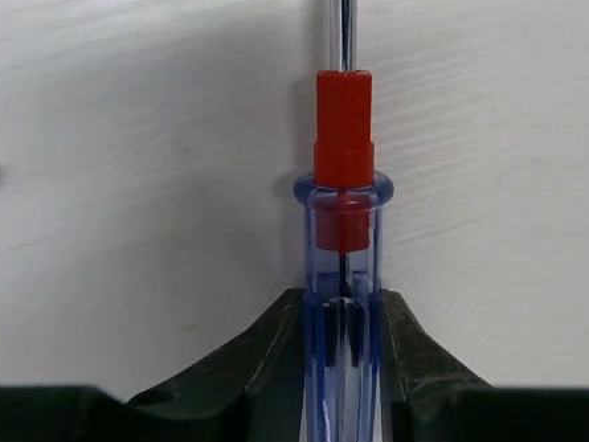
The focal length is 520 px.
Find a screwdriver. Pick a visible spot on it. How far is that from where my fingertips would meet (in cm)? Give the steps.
Where the fingertips would meet: pixel (343, 303), depth ≈ 14.9 cm
Screwdriver: pixel (343, 193), depth ≈ 12.2 cm
Forward = object depth − fingertip depth = 12.2 − 14.9 = -2.7 cm
Right of the fingertips ≈ 0.1 cm
Down from the fingertips ≈ -2.9 cm
Straight-line distance = √(forward² + right² + down²) = √((-2.7)² + 0.1² + (-2.9)²) = 4.0 cm
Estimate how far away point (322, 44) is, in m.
0.126
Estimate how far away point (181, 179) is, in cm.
13.2
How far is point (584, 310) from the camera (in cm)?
17.9
